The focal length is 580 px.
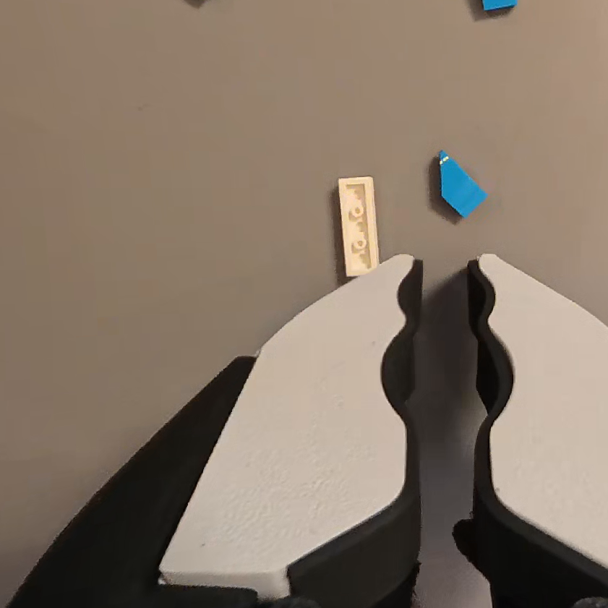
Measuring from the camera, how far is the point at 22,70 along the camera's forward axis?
0.17 m

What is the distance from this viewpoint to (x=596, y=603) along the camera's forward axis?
5.4 centimetres

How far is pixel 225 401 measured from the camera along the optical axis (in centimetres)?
9.0

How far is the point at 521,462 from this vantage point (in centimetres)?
7.1
